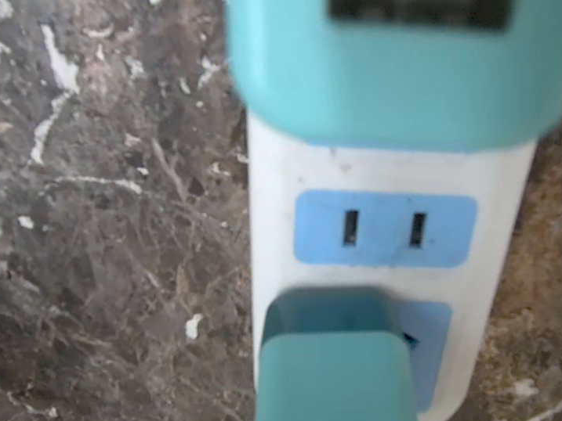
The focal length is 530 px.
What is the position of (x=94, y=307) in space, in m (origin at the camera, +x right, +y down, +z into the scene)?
(-0.050, 0.025, 0.151)

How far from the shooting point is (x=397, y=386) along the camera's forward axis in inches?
3.14

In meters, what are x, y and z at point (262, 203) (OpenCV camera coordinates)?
(-0.003, -0.001, 0.093)

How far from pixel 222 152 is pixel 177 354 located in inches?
2.57

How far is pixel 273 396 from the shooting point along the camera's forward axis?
8.1 cm

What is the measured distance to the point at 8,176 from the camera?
13.1cm

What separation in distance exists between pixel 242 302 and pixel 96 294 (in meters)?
0.039

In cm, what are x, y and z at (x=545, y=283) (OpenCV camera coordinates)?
(7.3, 1.9, 13.8)

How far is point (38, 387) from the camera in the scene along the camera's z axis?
0.170 m

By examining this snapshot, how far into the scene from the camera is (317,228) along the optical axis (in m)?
0.094

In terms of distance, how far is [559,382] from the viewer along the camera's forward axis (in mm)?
158

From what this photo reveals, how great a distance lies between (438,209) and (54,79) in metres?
0.084

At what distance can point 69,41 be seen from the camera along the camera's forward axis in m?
0.113

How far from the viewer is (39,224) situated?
137mm

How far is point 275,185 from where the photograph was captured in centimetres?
9.0
